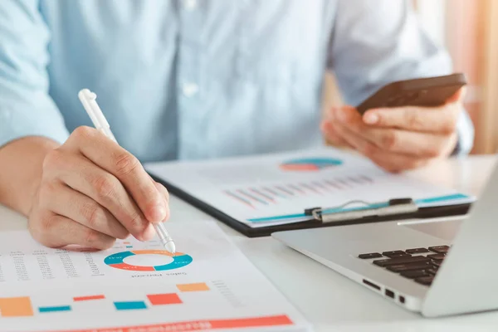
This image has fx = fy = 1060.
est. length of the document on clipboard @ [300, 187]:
30.7cm
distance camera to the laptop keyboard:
73.0cm
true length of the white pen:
15.0cm
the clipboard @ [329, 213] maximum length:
26.5cm
